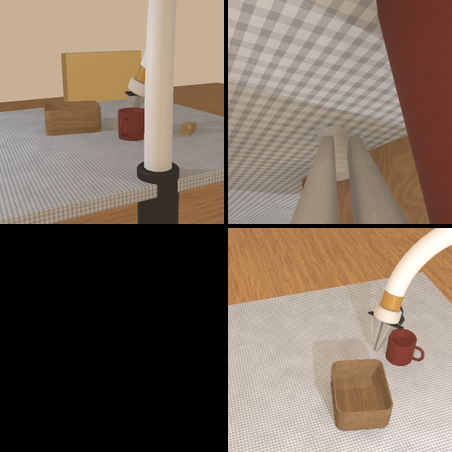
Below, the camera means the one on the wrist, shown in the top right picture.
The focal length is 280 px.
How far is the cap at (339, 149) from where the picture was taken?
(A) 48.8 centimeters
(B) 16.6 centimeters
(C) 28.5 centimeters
(B)
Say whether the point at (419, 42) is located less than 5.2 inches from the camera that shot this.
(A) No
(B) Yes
(B)
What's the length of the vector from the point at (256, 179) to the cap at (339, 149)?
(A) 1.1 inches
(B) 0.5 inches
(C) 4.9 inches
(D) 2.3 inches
(C)
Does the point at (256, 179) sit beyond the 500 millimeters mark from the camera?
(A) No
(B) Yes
(A)
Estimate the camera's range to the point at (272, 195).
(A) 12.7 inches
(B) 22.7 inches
(A)
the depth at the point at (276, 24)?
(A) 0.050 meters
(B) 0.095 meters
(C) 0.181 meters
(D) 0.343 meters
(B)
